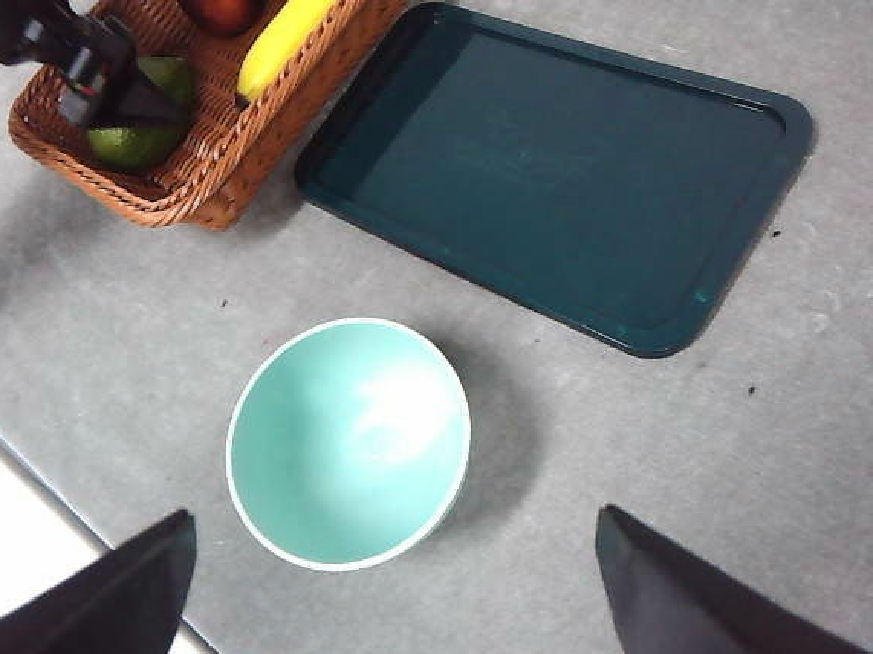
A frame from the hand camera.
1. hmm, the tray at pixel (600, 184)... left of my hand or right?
Right.
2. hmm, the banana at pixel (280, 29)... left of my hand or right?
Left.
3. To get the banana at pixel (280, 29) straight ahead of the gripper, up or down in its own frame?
Up.
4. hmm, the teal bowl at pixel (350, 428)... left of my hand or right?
Left.
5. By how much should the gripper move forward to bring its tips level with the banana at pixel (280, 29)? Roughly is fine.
378 mm.
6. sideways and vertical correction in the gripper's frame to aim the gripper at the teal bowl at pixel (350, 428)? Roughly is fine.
Left: 25 mm, then down: 98 mm.
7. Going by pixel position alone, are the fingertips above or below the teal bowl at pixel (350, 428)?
Below.
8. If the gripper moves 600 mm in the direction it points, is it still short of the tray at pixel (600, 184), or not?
No.
